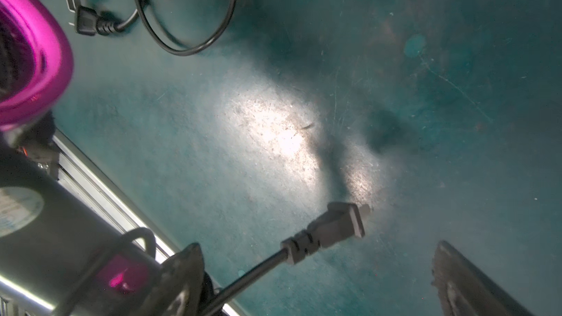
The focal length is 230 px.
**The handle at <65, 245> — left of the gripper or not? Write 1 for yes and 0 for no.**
1

